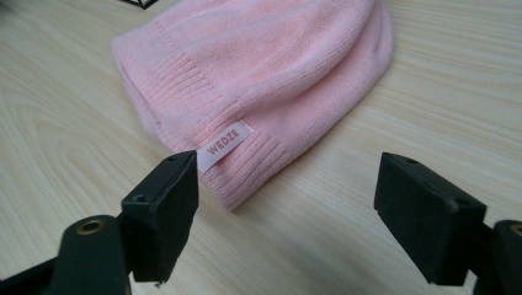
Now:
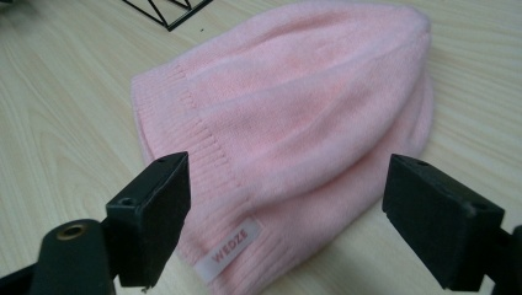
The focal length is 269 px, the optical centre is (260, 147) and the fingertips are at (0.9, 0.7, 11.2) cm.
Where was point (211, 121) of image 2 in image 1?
[194, 53]
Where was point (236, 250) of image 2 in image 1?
[230, 145]
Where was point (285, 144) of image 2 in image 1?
[265, 65]
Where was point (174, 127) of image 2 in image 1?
[158, 64]
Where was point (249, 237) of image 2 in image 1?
[240, 136]
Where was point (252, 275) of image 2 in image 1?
[247, 167]
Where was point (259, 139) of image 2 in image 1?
[240, 67]
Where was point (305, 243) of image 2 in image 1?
[293, 140]
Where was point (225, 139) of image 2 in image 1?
[209, 70]
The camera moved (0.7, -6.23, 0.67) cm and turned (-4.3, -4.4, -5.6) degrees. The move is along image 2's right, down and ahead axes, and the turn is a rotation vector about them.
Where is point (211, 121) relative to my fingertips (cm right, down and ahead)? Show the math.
In image 1: (194, 53)
Lens distortion: small
Corrected for the turn = (194, 53) rotated by (4.3, 4.4, 5.6) degrees = (224, 26)
Parallax in y = 26 - 121 = -95 px
Pixels from centre = 26 - 147 = -121 px
Depth = (focal length · move down - pixels from centre · move ahead) / parallax = (269 · (-6.23) - (-121) · 0.67) / (-95) = (-1675.87 - (-81.07)) / (-95) = -1594.8 / (-95) = 16.8 cm
Right of the camera = (x - centre x) · depth / focal length = (211 - 260) · 16.8 / 269 = -3.1 cm
Down from the camera = (y - centre y) · depth / focal length = (121 - 147) · 16.8 / 269 = -1.6 cm
Offset = (right, down, depth) - fingertips = (-3.1, -1.6, 16.8) - (0.9, 0.7, 11.2) = (-4.0, -2.3, 5.6) cm
Is that point where the fingertips would close? no
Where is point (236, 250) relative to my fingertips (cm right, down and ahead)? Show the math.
In image 1: (230, 145)
Lens distortion: small
Corrected for the turn = (230, 145) rotated by (4.3, 4.4, 5.6) degrees = (252, 123)
Parallax in y = 123 - 250 = -127 px
Pixels from centre = 123 - 147 = -24 px
Depth = (focal length · move down - pixels from centre · move ahead) / parallax = (269 · (-6.23) - (-24) · 0.67) / (-127) = (-1675.87 - (-16.08)) / (-127) = -1659.79 / (-127) = 13.1 cm
Right of the camera = (x - centre x) · depth / focal length = (236 - 260) · 13.1 / 269 = -1.2 cm
Down from the camera = (y - centre y) · depth / focal length = (250 - 147) · 13.1 / 269 = 5.0 cm
Offset = (right, down, depth) - fingertips = (-1.2, 5.0, 13.1) - (0.9, 0.7, 11.2) = (-2.1, 4.3, 1.9) cm
Is that point where the fingertips would close? no
